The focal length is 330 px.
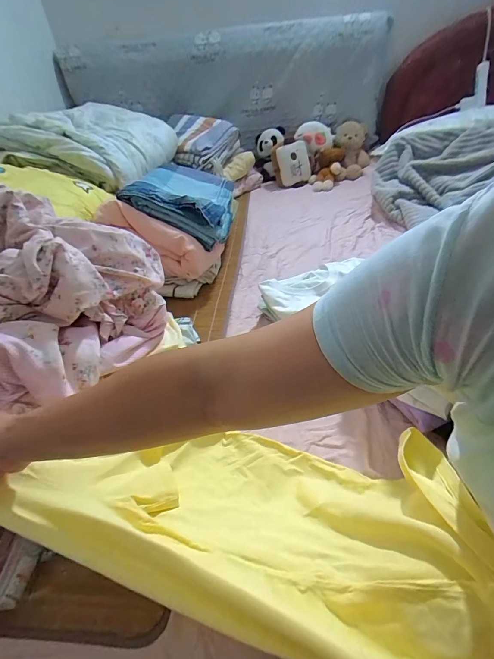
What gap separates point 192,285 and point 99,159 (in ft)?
1.557

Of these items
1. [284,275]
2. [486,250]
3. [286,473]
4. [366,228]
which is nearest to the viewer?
[486,250]

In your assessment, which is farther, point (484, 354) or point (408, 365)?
point (408, 365)

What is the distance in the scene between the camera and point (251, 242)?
1167mm

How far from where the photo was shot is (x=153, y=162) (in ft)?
3.821

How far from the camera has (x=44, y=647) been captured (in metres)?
0.403

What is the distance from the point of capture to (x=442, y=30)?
1.525 metres

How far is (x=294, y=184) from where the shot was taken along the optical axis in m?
1.627

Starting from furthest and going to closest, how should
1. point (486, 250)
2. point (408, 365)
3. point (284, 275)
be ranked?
point (284, 275), point (408, 365), point (486, 250)

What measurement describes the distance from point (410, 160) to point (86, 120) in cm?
118.3

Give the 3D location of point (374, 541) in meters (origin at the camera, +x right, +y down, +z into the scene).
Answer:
(0.142, 0.236, 0.364)

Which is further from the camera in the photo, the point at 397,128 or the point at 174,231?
the point at 397,128

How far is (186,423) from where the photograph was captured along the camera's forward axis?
302mm

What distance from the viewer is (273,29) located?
1.539 meters

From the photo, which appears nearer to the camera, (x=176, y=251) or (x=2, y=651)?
(x=2, y=651)

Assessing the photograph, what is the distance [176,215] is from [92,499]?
690 mm

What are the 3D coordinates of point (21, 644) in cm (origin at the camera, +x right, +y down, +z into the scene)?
(-27.5, 38.5, 40.4)

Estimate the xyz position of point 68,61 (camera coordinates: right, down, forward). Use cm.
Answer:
(-83.1, -124.5, 156.6)

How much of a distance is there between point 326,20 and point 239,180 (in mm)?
868

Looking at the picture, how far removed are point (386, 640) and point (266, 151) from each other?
5.896 feet

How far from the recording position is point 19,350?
1.413 feet

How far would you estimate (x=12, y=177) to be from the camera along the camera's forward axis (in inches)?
32.80

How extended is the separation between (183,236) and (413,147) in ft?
3.345
